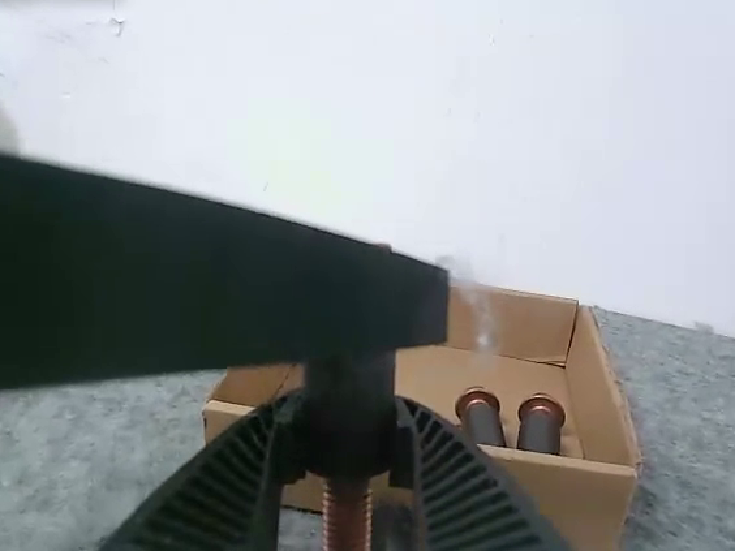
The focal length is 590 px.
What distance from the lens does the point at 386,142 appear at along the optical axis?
476 mm

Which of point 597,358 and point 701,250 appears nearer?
point 597,358

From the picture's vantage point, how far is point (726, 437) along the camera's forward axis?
298 mm

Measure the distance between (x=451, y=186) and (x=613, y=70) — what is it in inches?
5.41

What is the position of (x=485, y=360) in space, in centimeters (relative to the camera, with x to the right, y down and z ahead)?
(7.1, 5.1, 35.6)

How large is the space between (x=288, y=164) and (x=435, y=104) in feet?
0.464

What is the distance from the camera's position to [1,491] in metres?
0.244

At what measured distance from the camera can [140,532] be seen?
8.0cm

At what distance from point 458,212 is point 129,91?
326 millimetres

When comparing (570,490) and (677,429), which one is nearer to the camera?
(570,490)

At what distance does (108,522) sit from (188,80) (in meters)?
0.403

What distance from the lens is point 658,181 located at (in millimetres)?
409

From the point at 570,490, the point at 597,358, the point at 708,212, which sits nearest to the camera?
the point at 570,490

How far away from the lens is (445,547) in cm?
8.0

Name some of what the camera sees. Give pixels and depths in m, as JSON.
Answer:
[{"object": "black sleeve", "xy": [345, 408], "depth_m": 0.109}]

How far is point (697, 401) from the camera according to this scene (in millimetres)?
326

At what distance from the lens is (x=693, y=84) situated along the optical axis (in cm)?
38.2

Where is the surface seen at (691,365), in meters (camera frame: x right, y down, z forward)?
(0.198, 0.055, 0.363)
